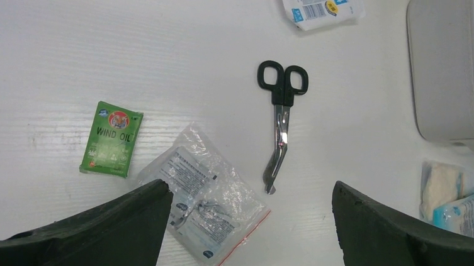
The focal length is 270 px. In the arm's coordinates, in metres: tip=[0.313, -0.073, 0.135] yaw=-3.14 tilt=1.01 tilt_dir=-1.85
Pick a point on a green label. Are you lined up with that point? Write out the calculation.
Green label: pixel (116, 122)
Going straight down, the gripper lands at: (204, 178)
Error right in the image ≈ -0.075 m
Error up in the image ≈ 0.047 m
Image right, in the arm's axes = (cos(yaw), sin(yaw)) = (cos(-3.14), sin(-3.14)) = (-1.000, -0.002)
Image up, in the arm's axes = (-sin(yaw), cos(yaw)) = (0.002, -1.000)
Move = error right * image right + error up * image up = -0.075 * (-1.000, -0.002) + 0.047 * (0.002, -1.000) = (0.075, -0.047) m
Goal = tip + move = (0.313, -0.073) + (0.075, -0.047) = (0.388, -0.120) m
Length of the move = sqrt(0.075^2 + (-0.047)^2) = 0.089 m
Lined up (within 0.02 m)? 0.089 >= 0.02, so no
